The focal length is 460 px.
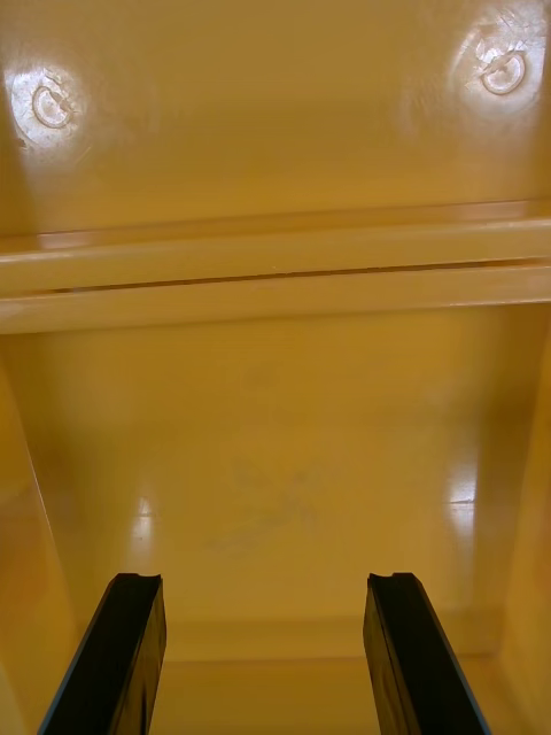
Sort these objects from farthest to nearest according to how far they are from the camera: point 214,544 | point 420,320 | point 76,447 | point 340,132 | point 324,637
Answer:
point 324,637 → point 214,544 → point 76,447 → point 420,320 → point 340,132

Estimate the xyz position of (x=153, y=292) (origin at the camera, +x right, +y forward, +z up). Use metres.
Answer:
(-0.043, 0.174, 0.029)

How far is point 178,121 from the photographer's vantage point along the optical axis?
211 millimetres

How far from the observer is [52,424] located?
0.874 feet

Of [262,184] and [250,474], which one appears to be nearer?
[262,184]

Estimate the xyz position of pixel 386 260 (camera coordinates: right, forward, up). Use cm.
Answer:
(4.5, 17.0, 4.0)

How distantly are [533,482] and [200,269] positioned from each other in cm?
23.8

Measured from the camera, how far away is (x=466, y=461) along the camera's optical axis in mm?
272

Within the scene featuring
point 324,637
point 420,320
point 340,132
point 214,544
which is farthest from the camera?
point 324,637

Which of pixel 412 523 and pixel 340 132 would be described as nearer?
pixel 340 132

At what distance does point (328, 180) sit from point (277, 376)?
10.5cm

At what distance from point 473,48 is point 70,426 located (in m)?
0.282

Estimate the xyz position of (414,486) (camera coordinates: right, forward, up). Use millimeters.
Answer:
(92, 279, -74)

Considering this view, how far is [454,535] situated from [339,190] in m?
0.225

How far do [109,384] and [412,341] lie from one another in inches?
6.72

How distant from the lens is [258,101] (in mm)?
208

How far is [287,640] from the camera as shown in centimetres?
32.3

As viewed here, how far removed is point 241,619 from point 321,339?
0.690 feet

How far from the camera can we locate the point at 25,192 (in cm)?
22.3

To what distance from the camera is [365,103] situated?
0.684 feet

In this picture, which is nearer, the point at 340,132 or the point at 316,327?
the point at 340,132

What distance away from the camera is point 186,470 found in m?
0.276

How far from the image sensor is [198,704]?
30.4 cm
